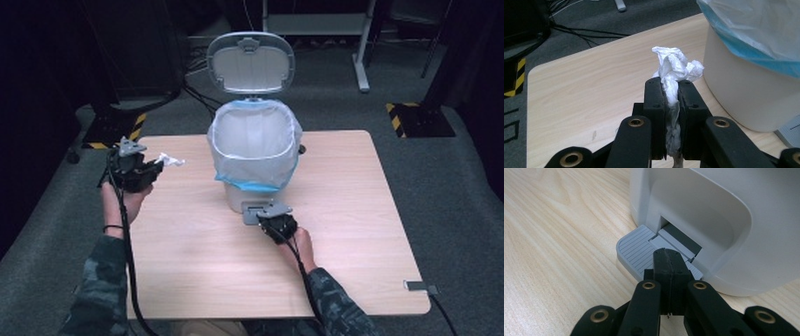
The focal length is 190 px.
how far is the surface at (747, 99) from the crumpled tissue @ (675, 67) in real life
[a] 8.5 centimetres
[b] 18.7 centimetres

[b] 18.7 centimetres

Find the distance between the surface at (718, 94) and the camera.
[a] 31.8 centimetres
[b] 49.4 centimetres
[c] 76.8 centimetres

[a] 31.8 centimetres

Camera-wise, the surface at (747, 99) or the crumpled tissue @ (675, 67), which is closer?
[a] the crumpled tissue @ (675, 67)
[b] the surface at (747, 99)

[a] the crumpled tissue @ (675, 67)

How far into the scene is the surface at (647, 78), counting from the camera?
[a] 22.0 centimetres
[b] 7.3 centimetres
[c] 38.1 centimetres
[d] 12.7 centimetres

[c] 38.1 centimetres

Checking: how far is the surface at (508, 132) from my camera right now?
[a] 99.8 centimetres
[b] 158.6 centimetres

[a] 99.8 centimetres

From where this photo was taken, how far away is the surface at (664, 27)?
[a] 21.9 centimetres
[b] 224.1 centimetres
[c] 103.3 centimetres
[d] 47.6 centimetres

[d] 47.6 centimetres

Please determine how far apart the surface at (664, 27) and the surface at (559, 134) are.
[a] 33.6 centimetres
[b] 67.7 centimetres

[a] 33.6 centimetres

